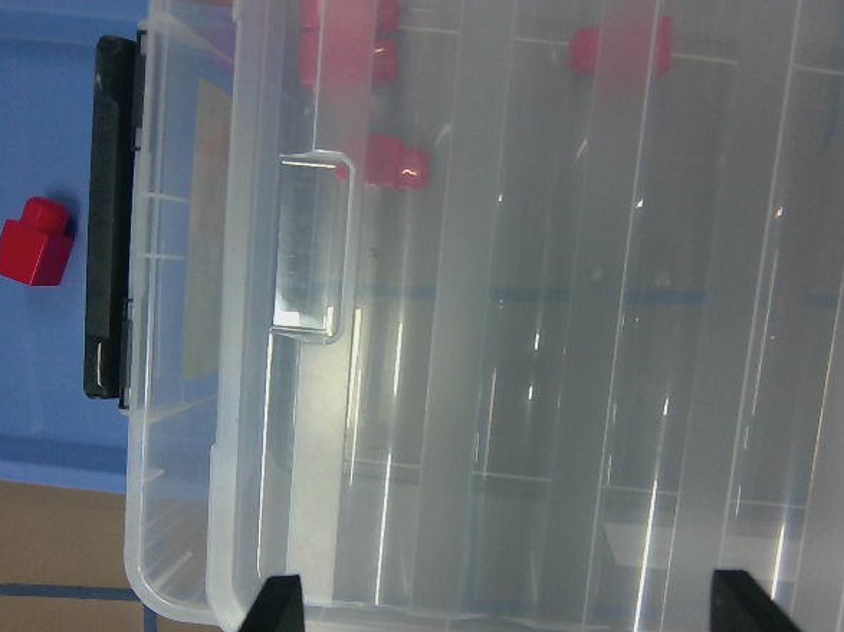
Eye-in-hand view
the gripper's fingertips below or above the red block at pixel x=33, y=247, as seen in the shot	below
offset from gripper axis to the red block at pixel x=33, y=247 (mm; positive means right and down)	[-295, -91]
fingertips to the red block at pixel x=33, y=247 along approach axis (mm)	297
